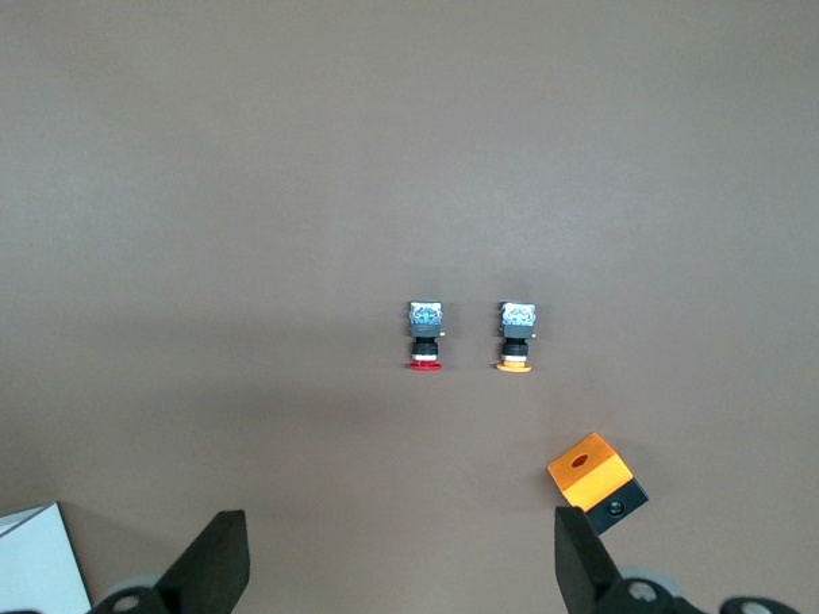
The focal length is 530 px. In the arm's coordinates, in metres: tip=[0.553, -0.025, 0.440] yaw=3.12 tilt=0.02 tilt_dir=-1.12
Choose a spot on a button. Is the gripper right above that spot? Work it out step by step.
Button: pixel (427, 338)
Going straight down, the gripper lands at: (425, 342)
Gap right in the image ≈ 0.002 m
Gap up in the image ≈ 0.005 m
Image right, in the arm's axes = (cos(yaw), sin(yaw)) = (cos(3.12), sin(3.12)) = (-1.000, 0.022)
Image up, in the arm's axes = (-sin(yaw), cos(yaw)) = (-0.022, -1.000)
Move = gap right · image right + gap up · image up = 0.002 · (-1.000, 0.022) + 0.005 · (-0.022, -1.000) = (-0.002, -0.005) m
Goal = tip + move = (0.553, -0.025) + (-0.002, -0.005) = (0.551, -0.030) m
Length of the move = √((-0.002)² + (-0.005)²) = 0.005 m
Lined up (within 0.02 m)? 0.005 < 0.02, so yes
